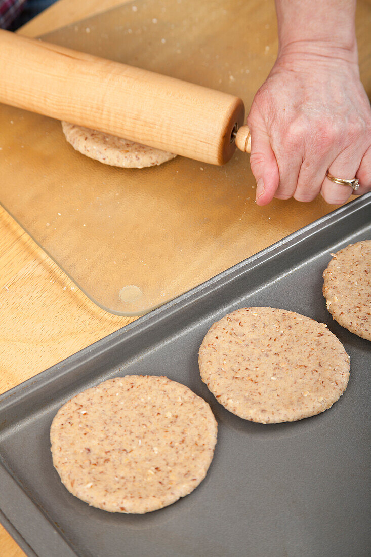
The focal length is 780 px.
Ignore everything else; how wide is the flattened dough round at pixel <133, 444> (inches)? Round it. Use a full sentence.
The flattened dough round at pixel <133, 444> measures 4 inches across.

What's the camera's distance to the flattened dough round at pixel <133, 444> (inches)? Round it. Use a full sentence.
The distance from the camera to the flattened dough round at pixel <133, 444> comes out to 20 inches.

